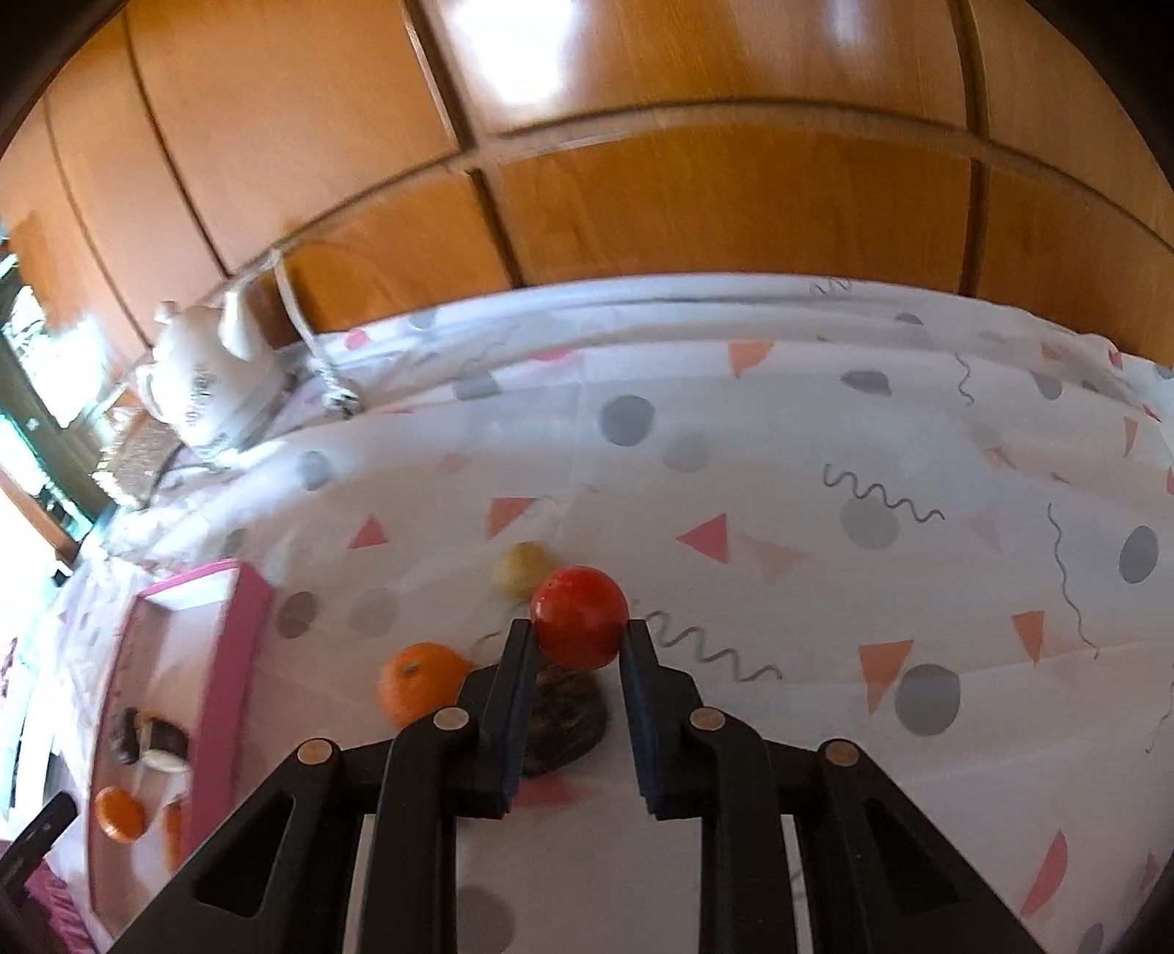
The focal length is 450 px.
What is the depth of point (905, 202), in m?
0.200
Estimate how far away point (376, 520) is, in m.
0.248
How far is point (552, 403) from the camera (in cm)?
25.6
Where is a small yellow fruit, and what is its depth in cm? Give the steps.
Position in the image: (527, 561)
Endpoints: (501, 593), (544, 545)
Size in pixels = √((544 − 501)² + (593 − 545)²) = 64 px
Real size ≈ 2.9 cm
Depth = focal length × real size ÷ size in pixels = 450 × 2.9 ÷ 64 = 20.4 cm
